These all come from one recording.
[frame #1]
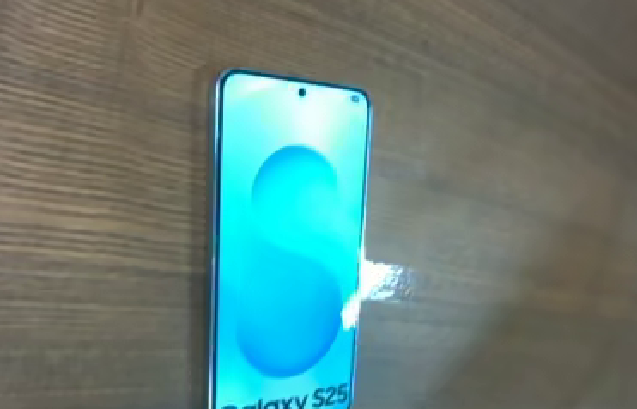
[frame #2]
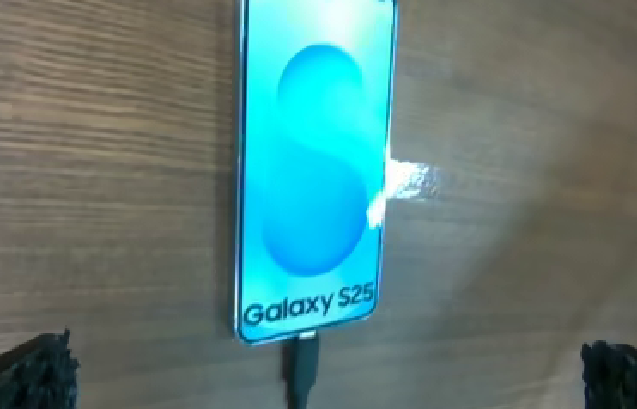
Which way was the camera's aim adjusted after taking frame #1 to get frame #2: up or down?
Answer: down
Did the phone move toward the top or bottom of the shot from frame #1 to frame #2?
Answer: top
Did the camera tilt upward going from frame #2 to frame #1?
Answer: yes
